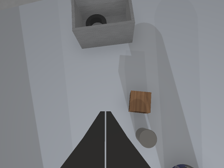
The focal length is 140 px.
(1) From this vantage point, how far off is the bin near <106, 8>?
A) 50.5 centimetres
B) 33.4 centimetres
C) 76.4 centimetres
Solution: B)
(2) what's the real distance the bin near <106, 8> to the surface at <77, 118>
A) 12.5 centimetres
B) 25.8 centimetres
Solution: B)
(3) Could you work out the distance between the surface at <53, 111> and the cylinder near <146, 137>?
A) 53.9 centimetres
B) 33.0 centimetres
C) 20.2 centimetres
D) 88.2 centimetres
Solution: C)
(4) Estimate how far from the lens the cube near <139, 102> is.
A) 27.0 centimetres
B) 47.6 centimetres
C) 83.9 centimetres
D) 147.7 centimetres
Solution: A)
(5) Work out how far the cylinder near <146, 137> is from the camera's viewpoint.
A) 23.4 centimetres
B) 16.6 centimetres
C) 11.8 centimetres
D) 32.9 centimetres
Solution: A)
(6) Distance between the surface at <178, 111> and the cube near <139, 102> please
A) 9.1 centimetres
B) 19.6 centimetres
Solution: A)
